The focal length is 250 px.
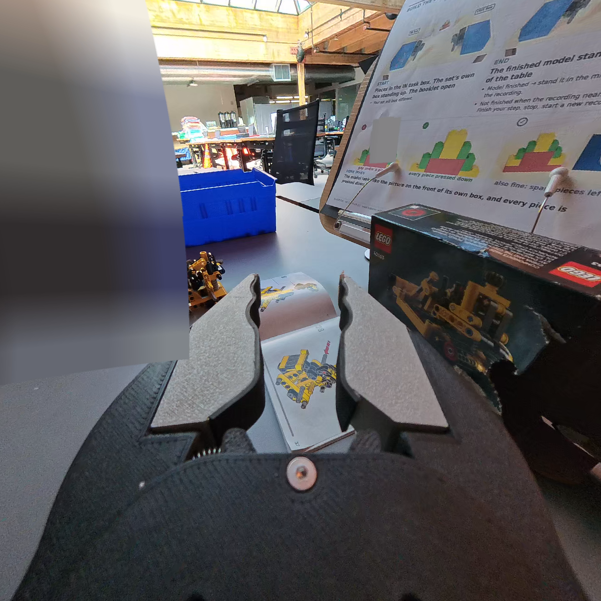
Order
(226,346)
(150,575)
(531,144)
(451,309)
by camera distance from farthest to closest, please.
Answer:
(531,144) > (451,309) > (226,346) > (150,575)

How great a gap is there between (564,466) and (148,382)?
0.232 m

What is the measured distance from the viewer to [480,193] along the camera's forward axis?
227 mm

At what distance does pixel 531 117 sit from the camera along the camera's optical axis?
204 mm

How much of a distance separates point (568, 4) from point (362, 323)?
30.9cm

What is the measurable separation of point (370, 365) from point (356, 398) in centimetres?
1.3

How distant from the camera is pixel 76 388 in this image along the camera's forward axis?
0.228m

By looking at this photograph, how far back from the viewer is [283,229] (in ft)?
1.795

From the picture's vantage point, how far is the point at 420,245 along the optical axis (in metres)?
0.167

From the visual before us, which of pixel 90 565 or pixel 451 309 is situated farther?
pixel 451 309

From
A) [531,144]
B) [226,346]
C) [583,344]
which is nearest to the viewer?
[226,346]

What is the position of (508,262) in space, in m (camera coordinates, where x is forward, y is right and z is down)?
(0.123, 0.101, -0.018)

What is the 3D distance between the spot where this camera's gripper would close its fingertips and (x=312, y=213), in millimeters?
511

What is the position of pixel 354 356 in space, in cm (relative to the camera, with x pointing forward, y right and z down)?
(8.2, 1.7, 1.8)

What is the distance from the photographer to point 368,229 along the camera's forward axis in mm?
297

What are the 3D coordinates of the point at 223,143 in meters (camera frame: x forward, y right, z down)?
(4.963, -1.506, -3.084)

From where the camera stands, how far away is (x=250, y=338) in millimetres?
89

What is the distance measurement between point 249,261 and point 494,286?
354 millimetres

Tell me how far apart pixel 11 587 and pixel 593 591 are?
28.0cm

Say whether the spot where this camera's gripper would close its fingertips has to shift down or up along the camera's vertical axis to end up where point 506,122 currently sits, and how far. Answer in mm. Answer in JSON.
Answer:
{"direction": "up", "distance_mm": 138}

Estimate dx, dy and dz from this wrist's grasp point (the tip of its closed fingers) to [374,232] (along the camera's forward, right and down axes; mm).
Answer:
(53, 61, -41)

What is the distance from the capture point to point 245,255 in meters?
0.444

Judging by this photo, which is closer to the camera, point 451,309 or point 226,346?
point 226,346

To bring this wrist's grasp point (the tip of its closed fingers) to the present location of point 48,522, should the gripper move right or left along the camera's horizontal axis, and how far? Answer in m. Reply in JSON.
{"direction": "left", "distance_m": 0.046}

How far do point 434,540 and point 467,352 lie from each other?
0.481 feet

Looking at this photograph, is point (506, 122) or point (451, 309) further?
point (506, 122)

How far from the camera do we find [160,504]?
45 mm
